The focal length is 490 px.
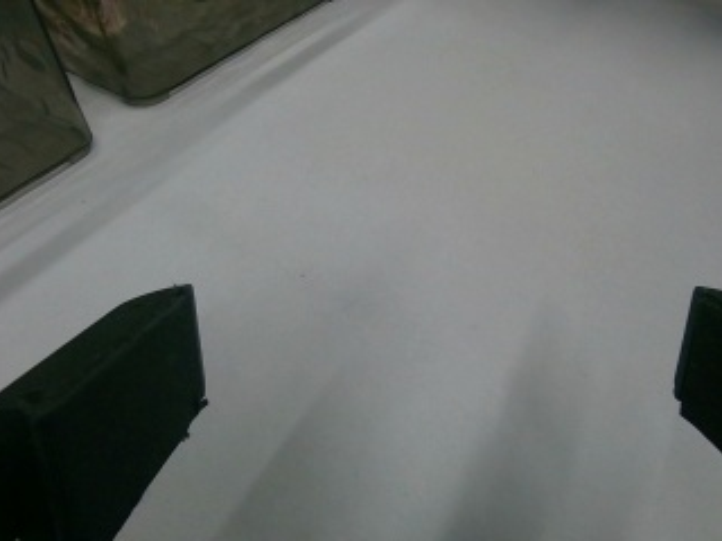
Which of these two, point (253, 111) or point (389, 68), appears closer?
point (253, 111)

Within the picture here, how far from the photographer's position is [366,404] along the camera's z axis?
0.436 feet

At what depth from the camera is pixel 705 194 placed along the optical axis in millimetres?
199

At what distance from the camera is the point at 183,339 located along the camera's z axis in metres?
0.083

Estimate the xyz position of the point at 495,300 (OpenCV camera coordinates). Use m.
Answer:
(0.044, 0.010, 0.157)

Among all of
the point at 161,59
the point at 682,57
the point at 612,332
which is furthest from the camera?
the point at 682,57

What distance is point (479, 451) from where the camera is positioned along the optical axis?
0.415 ft

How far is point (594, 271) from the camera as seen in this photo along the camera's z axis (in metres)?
0.168

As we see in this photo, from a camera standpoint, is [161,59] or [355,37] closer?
[161,59]

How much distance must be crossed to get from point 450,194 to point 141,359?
0.138 m

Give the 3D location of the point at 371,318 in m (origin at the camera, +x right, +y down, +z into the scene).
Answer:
(0.003, 0.015, 0.150)

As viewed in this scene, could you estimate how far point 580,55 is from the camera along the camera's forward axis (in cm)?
26.7

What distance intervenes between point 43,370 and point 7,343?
0.092 metres

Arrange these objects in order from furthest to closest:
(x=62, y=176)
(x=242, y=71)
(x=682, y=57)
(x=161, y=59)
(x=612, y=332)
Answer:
1. (x=682, y=57)
2. (x=242, y=71)
3. (x=161, y=59)
4. (x=62, y=176)
5. (x=612, y=332)

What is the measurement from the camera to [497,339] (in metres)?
0.148

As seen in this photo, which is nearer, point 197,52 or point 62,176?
point 62,176

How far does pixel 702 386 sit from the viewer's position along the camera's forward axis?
0.073m

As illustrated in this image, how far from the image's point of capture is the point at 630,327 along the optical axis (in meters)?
0.154

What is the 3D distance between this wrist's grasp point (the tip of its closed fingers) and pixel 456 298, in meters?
0.046

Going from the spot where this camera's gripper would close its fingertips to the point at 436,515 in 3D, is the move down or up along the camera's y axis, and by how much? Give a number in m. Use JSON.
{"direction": "down", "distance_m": 0.052}

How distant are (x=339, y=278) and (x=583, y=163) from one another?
12.3 cm

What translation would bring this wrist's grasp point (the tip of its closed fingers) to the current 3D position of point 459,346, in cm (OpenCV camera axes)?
(1.2, 1.5, 3.4)

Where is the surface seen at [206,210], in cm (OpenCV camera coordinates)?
(-5.3, -2.1, 17.3)

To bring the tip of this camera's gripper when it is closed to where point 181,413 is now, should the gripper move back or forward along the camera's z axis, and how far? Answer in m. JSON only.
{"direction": "back", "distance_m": 0.029}

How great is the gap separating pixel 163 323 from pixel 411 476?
7.5 centimetres

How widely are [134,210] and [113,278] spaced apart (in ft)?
0.095

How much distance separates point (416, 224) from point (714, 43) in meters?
0.266
